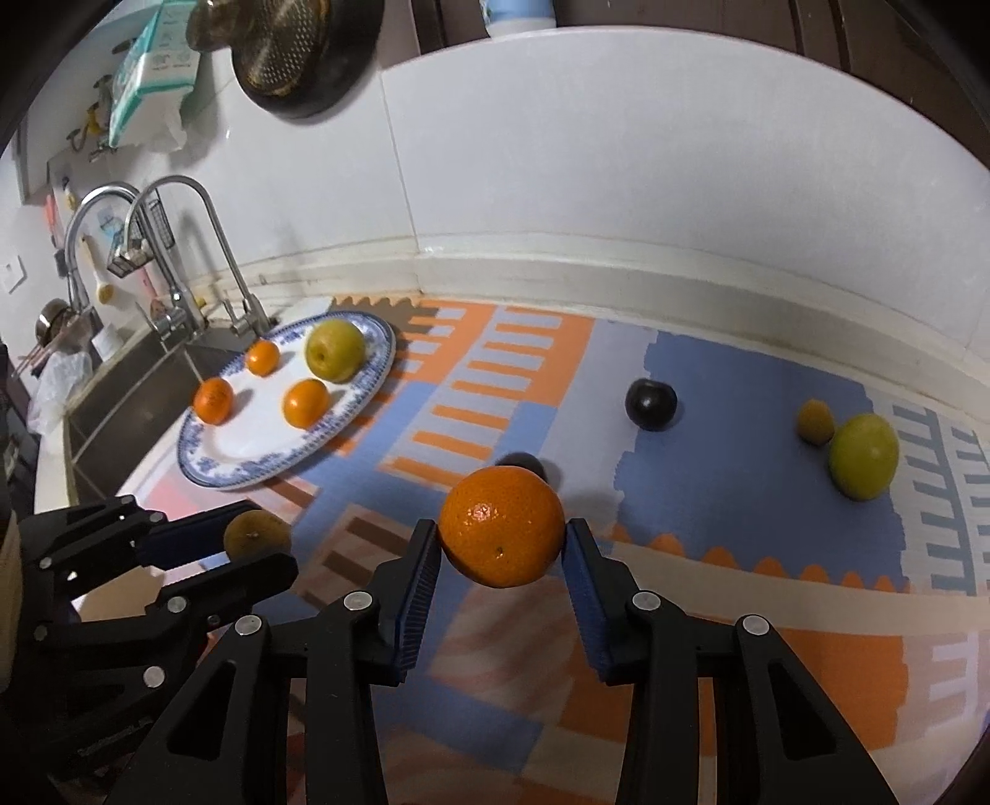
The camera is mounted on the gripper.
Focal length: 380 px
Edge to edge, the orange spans 39 mm.
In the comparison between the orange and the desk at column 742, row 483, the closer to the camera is the orange.
